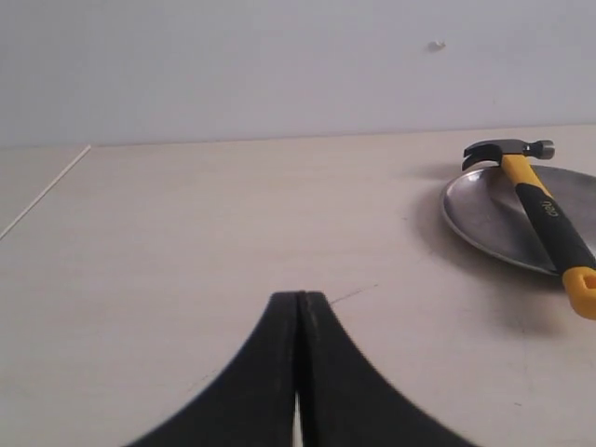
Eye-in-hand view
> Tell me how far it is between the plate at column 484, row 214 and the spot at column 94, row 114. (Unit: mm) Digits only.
561
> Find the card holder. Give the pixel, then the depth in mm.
Not in the image
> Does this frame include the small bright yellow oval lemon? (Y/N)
N
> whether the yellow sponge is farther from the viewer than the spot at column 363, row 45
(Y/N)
No yellow sponge visible
